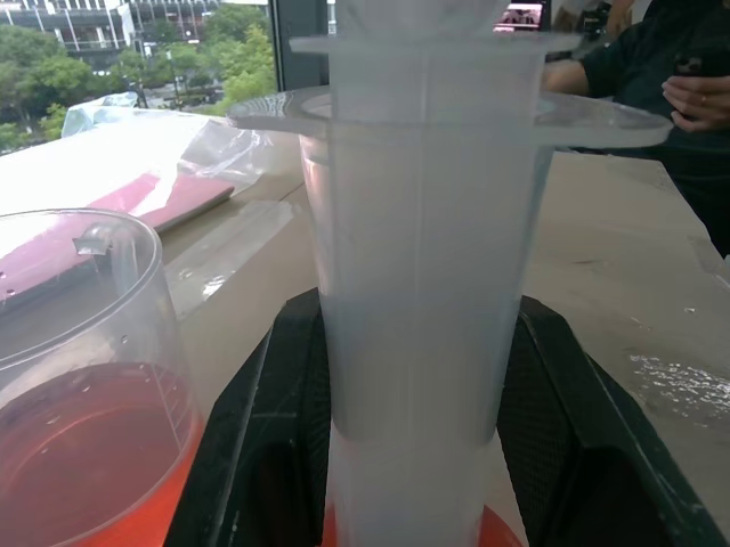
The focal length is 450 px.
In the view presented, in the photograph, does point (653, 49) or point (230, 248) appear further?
point (653, 49)

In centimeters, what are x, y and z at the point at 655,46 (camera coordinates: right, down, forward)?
(60.4, -47.5, 90.3)

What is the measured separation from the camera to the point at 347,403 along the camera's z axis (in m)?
0.081

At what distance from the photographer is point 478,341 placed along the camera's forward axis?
0.070 m

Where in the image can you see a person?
(673, 91)

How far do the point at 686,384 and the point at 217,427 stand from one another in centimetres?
24.6

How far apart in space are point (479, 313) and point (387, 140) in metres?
0.029

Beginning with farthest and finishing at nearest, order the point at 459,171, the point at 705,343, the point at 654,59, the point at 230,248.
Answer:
the point at 654,59
the point at 230,248
the point at 705,343
the point at 459,171

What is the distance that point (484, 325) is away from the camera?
69 millimetres

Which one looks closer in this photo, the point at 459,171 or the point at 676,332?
the point at 459,171

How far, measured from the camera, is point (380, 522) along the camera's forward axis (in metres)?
0.090

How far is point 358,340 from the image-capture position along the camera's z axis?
7.3 centimetres

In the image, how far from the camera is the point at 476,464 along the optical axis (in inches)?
3.31

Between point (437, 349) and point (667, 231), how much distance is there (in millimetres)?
384

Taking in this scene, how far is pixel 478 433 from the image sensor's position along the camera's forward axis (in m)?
0.080

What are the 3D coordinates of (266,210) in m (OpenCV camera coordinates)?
(-0.089, -0.061, 0.414)

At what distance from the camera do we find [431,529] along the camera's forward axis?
3.53 inches

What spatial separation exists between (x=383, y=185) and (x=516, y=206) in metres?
0.019
